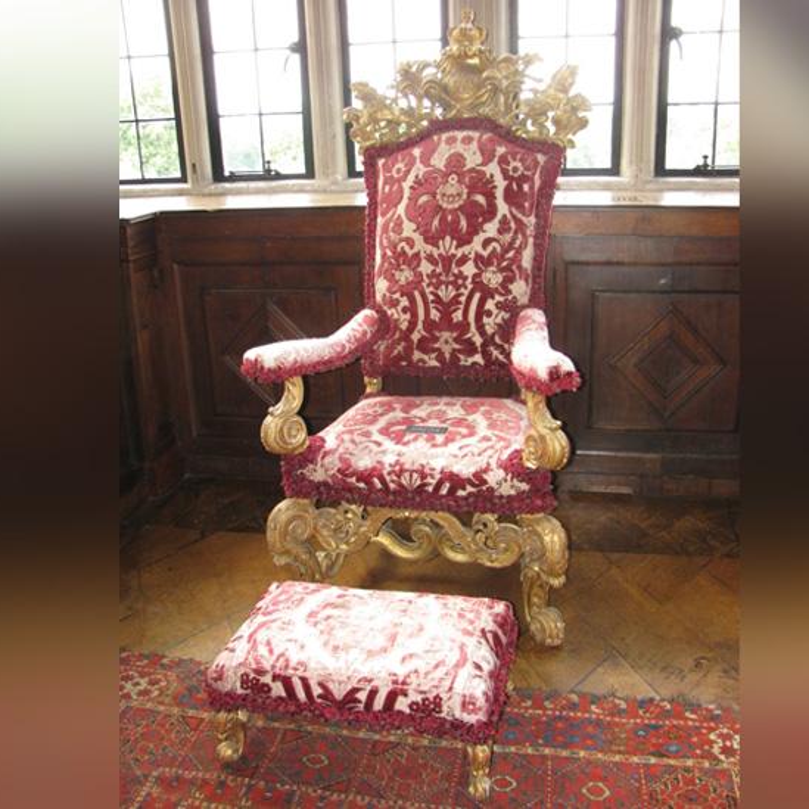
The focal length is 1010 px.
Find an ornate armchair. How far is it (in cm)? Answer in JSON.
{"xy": [441, 326], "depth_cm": 244.6}
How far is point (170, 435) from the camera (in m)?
3.065
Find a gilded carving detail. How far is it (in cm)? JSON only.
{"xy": [426, 540], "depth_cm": 224.4}
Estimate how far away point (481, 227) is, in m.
2.378
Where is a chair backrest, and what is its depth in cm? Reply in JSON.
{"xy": [459, 205], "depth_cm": 237.5}
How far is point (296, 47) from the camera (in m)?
3.253
